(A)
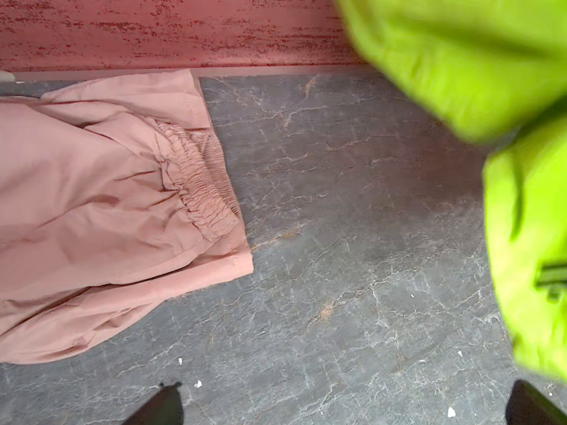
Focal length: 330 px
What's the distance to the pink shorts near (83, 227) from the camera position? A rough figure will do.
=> Around 14 inches.
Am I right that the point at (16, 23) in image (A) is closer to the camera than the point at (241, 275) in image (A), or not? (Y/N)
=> N
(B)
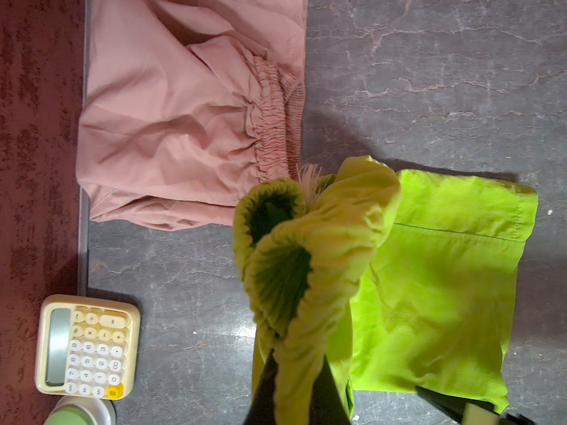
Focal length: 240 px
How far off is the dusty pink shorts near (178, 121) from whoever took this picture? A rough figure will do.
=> The dusty pink shorts near (178, 121) sit about 12 inches away.
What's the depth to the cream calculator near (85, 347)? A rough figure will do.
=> Estimated at 13 inches.
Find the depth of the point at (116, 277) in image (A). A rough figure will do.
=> Roughly 14 inches.
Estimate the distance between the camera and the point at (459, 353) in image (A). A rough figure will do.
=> Roughly 14 inches.
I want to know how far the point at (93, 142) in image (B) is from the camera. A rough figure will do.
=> About 11 inches from the camera.
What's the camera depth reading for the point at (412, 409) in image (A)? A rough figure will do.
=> The camera is 13 inches from the point at (412, 409) in image (A).
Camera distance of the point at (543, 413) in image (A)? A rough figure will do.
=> Roughly 3 inches from the viewpoint.
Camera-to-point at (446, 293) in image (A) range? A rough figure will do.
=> It's about 15 inches away.
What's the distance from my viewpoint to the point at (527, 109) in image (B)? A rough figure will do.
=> About 13 inches.
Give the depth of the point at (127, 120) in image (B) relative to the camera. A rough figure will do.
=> Somewhere near 12 inches.
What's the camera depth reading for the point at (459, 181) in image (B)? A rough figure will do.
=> Maybe 12 inches.
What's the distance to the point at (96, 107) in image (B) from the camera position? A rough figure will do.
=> 12 inches or so.
